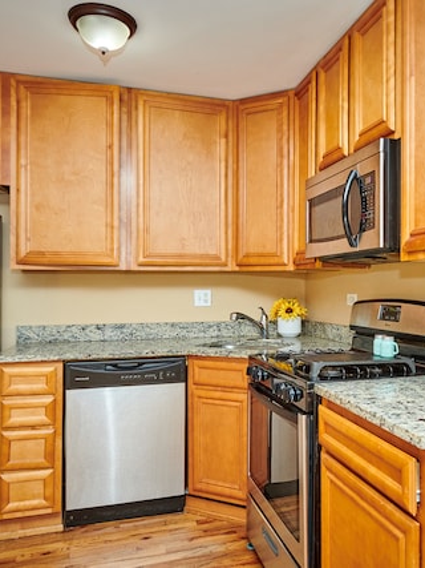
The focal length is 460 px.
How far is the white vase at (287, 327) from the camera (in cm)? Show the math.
Edges: (276, 327), (302, 327)
Physical size ≈ 16.4 cm
Apparent size = 302 − 276 = 26 px
Distance = focal length × physical size / apparent size = 460 × 16.4 / 26 = 290.2 cm
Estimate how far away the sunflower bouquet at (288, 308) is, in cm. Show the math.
Edges: (270, 310), (306, 309)
Physical size ≈ 23.7 cm
Apparent size = √((306 − 270)² + (310 − 309)²) = 36 px
Distance = focal length × physical size / apparent size = 460 × 23.7 / 36 = 302.8 cm
